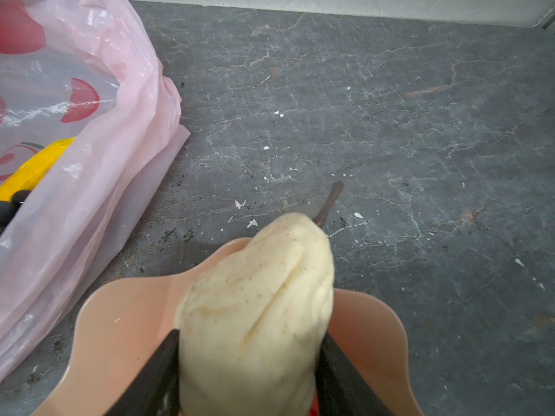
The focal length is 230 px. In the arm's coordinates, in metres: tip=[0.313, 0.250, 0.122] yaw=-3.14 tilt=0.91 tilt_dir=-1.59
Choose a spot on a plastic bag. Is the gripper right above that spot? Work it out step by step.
Plastic bag: pixel (68, 231)
Going straight down, the gripper lands at: (248, 341)
Gap right in the image ≈ -0.117 m
Gap up in the image ≈ 0.058 m
Image right, in the arm's axes = (cos(yaw), sin(yaw)) = (cos(-3.14), sin(-3.14)) = (-1.000, -0.002)
Image up, in the arm's axes = (-sin(yaw), cos(yaw)) = (0.002, -1.000)
Move = gap right · image right + gap up · image up = -0.117 · (-1.000, -0.002) + 0.058 · (0.002, -1.000) = (0.117, -0.058) m
Target = tip + move = (0.313, 0.250) + (0.117, -0.058) = (0.430, 0.192) m
Distance to move = √(0.117² + (-0.058)²) = 0.131 m
Lined up (within 0.02 m)? 0.131 ≥ 0.02, so no
